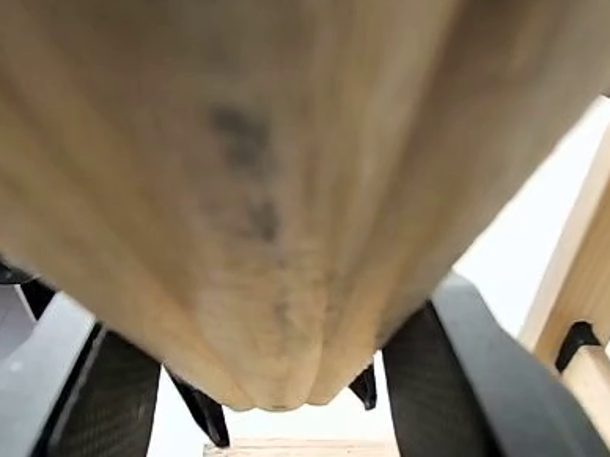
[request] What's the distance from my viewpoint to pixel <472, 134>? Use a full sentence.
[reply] Relative to the camera, pixel <472, 134> sits at a depth of 2.1 inches.
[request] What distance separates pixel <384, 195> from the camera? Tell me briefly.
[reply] The scene depth at pixel <384, 195> is 2.2 inches.
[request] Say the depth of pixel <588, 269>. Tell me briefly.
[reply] In camera coordinates, pixel <588, 269> has a depth of 8.5 inches.
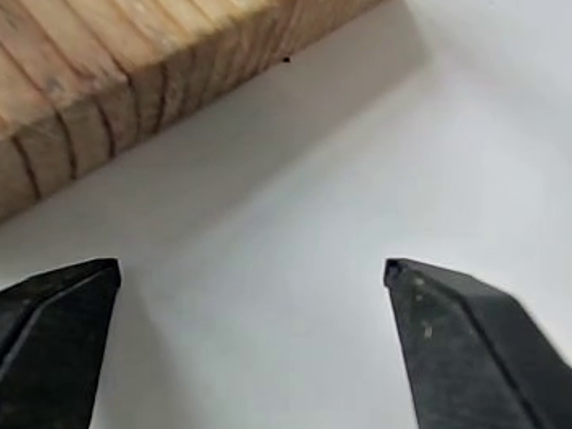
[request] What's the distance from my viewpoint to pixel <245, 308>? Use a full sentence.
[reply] Relative to the camera, pixel <245, 308> sits at a depth of 4.0 inches.
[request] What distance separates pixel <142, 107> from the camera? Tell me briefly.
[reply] The scene depth at pixel <142, 107> is 3.9 inches.
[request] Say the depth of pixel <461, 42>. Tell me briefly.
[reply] In camera coordinates, pixel <461, 42> has a depth of 6.3 inches.
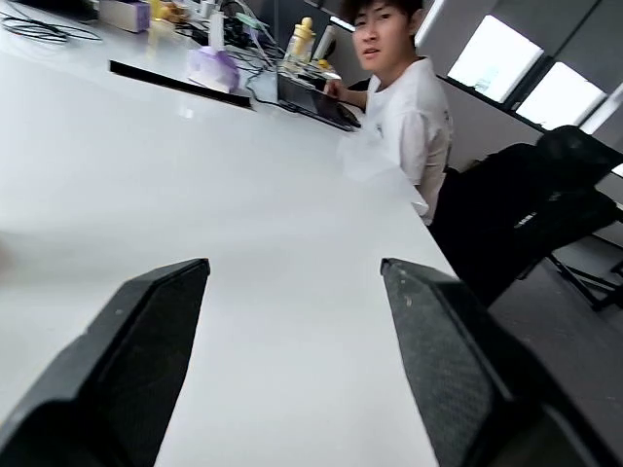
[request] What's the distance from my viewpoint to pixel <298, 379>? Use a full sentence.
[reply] Relative to the camera, pixel <298, 379> sits at a depth of 9.0 inches.
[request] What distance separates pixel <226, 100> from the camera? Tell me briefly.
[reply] The scene depth at pixel <226, 100> is 24.9 inches.
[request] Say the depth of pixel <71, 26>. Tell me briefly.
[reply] In camera coordinates, pixel <71, 26> has a depth of 24.1 inches.
